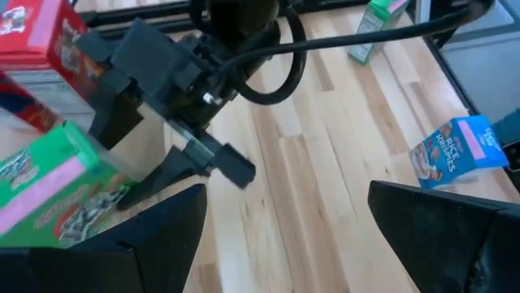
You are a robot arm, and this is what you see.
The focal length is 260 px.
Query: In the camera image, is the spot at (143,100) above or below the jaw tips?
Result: The spot at (143,100) appears above the jaw tips in the camera image.
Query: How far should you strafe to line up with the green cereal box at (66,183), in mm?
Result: Roughly 121 mm left.
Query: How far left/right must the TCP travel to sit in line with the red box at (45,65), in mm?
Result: 178 mm left to line up with the red box at (45,65).
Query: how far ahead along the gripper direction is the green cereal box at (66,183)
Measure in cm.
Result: 3.4 cm or so.
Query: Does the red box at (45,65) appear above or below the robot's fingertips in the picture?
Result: The red box at (45,65) appears above the robot's fingertips in the picture.
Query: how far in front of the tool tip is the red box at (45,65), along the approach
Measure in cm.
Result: Approximately 11.4 cm.
